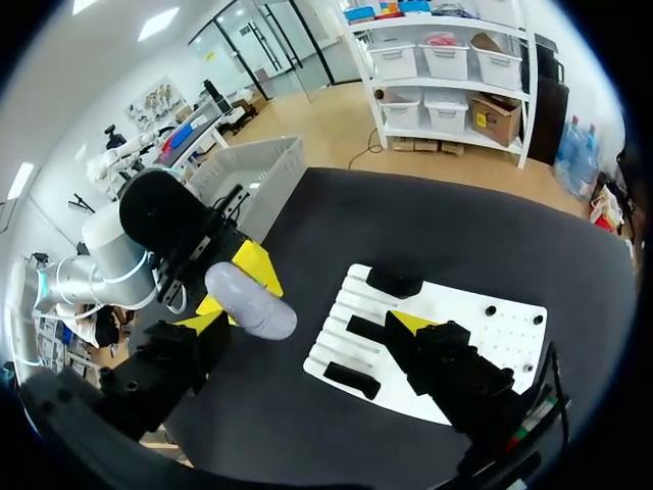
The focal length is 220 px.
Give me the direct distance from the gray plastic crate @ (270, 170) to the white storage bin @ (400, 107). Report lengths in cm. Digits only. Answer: 132.0
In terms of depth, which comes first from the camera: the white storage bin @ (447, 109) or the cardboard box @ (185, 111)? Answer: white storage bin
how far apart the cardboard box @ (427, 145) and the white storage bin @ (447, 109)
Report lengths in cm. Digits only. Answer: 36.3
